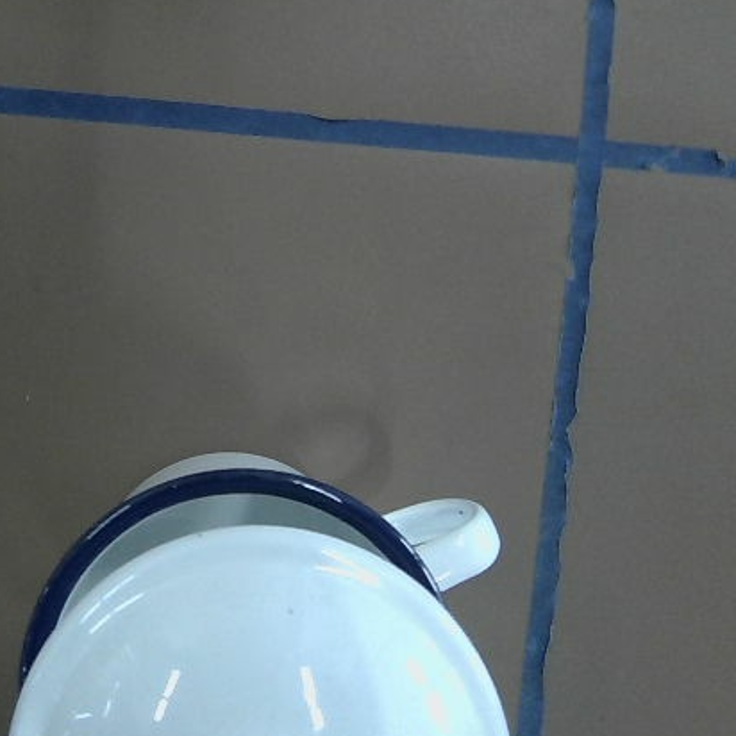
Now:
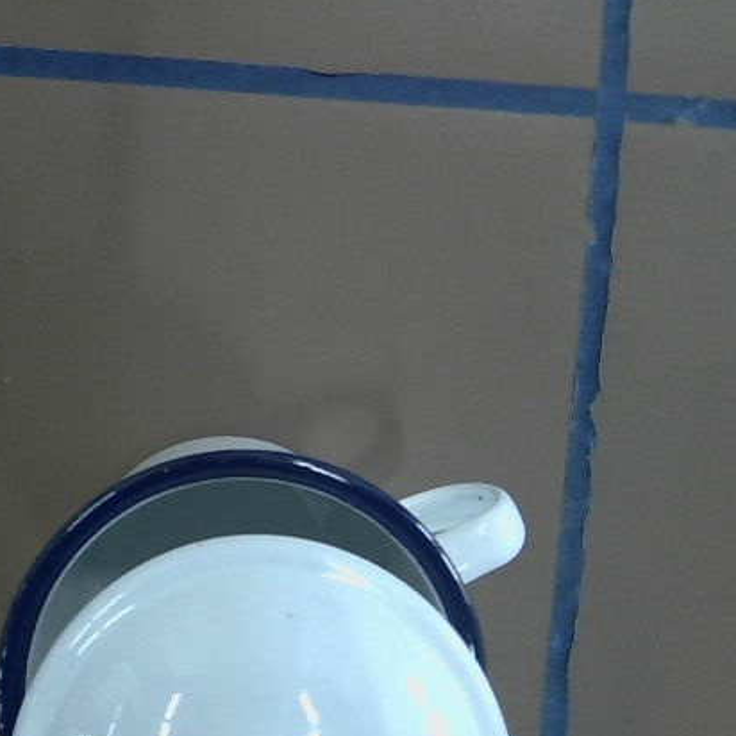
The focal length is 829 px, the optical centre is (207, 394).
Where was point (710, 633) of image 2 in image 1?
[673, 639]
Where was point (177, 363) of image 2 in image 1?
[187, 384]
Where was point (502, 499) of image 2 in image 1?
[479, 514]
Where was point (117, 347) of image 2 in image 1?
[131, 369]
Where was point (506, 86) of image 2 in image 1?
[494, 133]
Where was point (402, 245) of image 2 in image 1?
[396, 278]
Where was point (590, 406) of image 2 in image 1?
[567, 428]
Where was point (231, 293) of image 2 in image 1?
[237, 321]
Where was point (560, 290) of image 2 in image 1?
[540, 322]
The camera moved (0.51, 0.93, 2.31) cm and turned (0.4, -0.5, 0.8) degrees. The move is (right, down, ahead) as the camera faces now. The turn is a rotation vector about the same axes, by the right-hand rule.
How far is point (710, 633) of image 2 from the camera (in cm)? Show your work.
Match in image 1: (673, 639)
Lens distortion: small
Without the rotation = (673, 639) rotated by (-0.4, 0.5, -0.8) degrees = (687, 640)
Shift in x = 687 - 710 = -23 px
Pixels from centre = 687 - 207 = 480 px
Depth = (focal length * move right - pixels from centre * move ahead) / shift = (829 * 0.51 - 480 * 2.31) / (-23) = (422.79 - 1108.8) / (-23) = -686.01 / (-23) = 29.8 cm
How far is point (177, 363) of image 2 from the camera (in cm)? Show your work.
Match in image 1: (187, 384)
Lens distortion: small
Without the rotation = (187, 384) rotated by (-0.4, 0.5, -0.8) degrees = (194, 390)
Shift in y = 390 - 363 = 27 px
Pixels from centre = 390 - 394 = -4 px
Depth = (focal length * move down - pixels from centre * move ahead) / shift = (829 * 0.93 - (-4) * 2.31) / 27 = (770.97 - (-9.24)) / 27 = 780.21 / 27 = 28.9 cm
